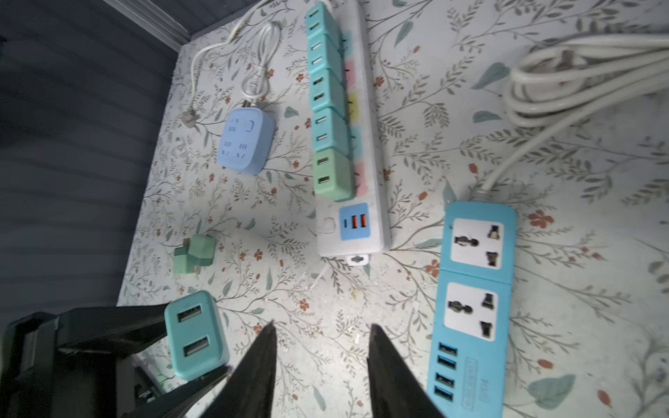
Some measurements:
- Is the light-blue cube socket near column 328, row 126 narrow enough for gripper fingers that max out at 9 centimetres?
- yes
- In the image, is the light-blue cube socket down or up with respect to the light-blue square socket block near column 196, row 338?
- up
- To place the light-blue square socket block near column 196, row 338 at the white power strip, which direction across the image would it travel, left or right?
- right
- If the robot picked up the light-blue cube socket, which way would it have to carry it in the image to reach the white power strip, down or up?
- down
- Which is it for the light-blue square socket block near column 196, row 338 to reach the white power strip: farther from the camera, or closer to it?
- farther
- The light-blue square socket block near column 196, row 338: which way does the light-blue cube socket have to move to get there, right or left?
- left
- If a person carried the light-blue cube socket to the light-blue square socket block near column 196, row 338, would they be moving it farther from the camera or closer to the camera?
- closer
